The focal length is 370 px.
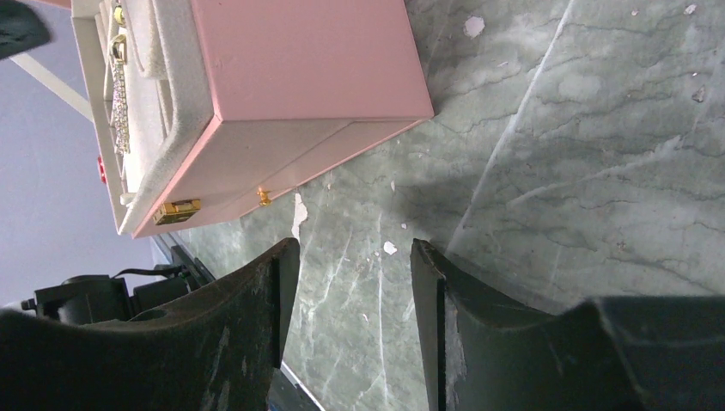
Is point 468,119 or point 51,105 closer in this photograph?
point 468,119

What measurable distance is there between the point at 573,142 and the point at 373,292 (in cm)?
11.6

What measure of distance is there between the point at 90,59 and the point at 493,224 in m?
0.300

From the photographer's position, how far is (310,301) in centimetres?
23.7

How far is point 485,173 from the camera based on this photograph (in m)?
0.124

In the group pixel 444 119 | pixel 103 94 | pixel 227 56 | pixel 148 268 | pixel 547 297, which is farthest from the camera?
pixel 148 268

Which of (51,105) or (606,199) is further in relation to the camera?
(51,105)

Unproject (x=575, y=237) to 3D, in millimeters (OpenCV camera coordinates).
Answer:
(61, 9, 104)

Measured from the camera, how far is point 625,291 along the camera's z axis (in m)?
0.096

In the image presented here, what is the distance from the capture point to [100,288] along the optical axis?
0.376 meters

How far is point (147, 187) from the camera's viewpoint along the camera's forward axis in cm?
14.7

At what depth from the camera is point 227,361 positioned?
7.6 centimetres

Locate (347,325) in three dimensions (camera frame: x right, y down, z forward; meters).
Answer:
(-0.008, 0.067, 0.208)

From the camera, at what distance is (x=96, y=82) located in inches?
10.49

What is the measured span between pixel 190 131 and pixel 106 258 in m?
0.682

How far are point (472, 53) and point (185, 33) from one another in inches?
3.34

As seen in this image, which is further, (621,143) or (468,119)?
(468,119)

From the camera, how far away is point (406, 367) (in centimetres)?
17.3

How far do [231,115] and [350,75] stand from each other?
4.2cm

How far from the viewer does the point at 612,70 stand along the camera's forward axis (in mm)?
91

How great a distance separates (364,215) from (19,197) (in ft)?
2.028

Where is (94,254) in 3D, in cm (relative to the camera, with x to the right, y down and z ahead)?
(-44.8, 8.1, 62.7)

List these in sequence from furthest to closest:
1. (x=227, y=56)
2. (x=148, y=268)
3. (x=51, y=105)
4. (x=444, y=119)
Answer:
1. (x=148, y=268)
2. (x=51, y=105)
3. (x=444, y=119)
4. (x=227, y=56)
